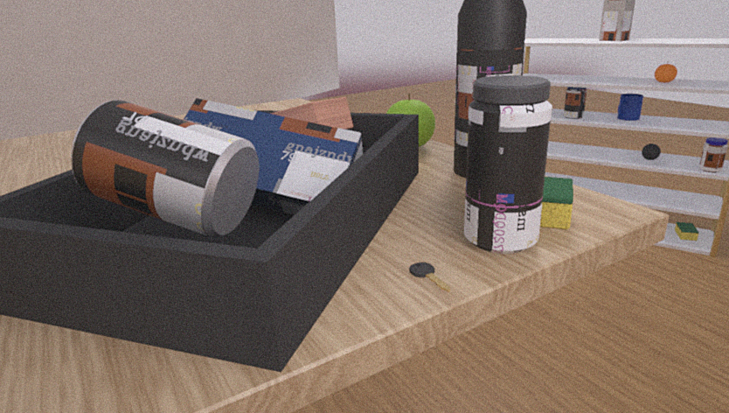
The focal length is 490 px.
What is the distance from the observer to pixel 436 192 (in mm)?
562

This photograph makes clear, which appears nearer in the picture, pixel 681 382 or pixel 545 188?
pixel 545 188

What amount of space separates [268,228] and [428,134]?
0.316 meters

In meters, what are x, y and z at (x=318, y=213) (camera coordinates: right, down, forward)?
(-0.031, 0.004, 0.332)

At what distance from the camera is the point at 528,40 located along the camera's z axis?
2.082m

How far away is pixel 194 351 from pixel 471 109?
27.0 centimetres

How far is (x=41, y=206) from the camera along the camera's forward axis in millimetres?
408

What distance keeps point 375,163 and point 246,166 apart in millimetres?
132

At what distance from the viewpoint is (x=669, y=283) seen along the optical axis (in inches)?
67.72

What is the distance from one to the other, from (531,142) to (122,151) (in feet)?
0.966

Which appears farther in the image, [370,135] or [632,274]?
[632,274]

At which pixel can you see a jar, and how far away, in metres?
[506, 162], 0.386 metres

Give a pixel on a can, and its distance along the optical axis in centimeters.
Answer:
(165, 167), 32.4 centimeters

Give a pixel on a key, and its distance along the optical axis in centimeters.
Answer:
(427, 272), 39.3 centimeters

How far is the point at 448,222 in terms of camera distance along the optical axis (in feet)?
1.595

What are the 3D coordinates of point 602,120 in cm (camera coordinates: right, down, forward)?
(96.4, -34.9, 200.0)

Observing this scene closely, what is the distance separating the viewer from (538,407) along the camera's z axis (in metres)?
1.231

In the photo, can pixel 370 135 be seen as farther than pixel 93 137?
Yes

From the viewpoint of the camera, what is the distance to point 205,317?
0.300 meters

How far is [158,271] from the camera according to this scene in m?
0.298
